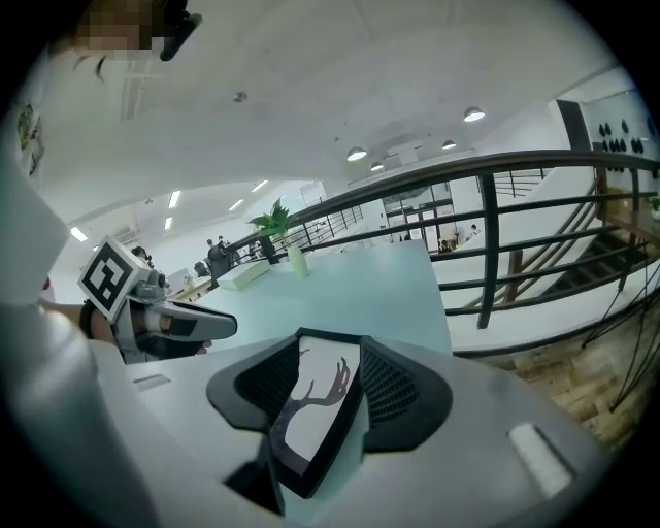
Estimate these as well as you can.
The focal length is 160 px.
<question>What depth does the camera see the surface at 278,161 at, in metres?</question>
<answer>2.955 m</answer>
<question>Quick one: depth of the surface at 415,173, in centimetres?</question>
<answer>55.1 cm</answer>
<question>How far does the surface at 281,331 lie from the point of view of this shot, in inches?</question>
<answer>12.2 in</answer>
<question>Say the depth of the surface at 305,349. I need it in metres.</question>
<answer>0.231 m</answer>
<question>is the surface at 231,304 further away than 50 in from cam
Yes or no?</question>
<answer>no</answer>
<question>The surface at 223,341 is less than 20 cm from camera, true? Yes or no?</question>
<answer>no</answer>
